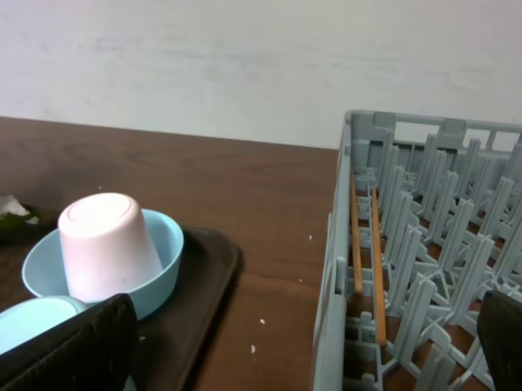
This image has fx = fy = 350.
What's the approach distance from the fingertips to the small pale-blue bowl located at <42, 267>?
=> Around 0.154m forward.
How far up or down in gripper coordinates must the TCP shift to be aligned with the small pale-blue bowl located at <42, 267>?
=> It's 0.097m down in the gripper's frame.
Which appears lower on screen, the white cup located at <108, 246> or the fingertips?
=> In the image, the fingertips appear lower than the white cup located at <108, 246>.
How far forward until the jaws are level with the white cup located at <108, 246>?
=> Estimated 0.138m.
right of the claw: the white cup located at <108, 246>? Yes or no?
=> no
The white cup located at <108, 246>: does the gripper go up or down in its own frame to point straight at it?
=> It's down in the gripper's frame.
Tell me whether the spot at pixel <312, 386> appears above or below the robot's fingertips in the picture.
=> In the picture, the spot at pixel <312, 386> is below the robot's fingertips.
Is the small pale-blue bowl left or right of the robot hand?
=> Left, no doubt.
